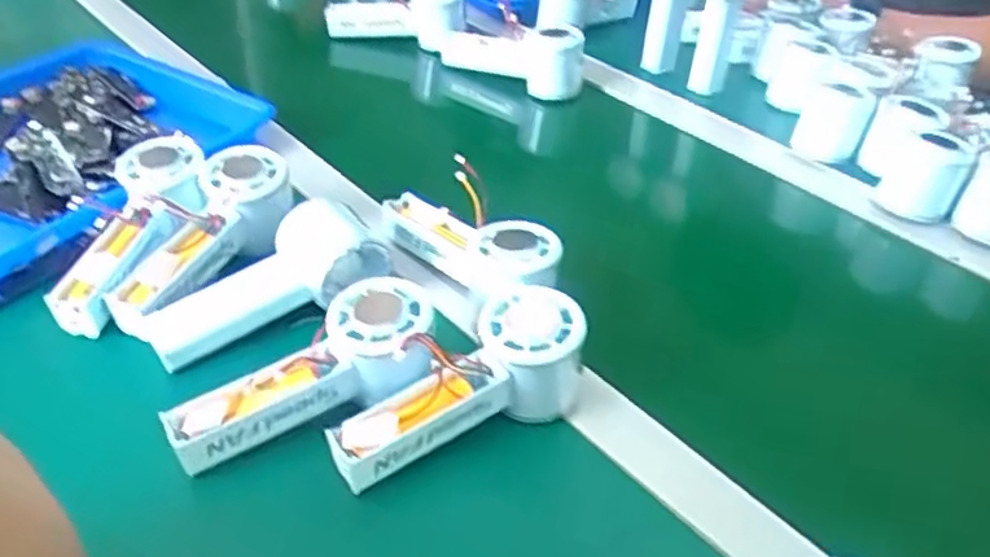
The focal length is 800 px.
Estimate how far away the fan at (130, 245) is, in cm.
52.8
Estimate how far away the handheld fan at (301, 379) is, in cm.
43.6
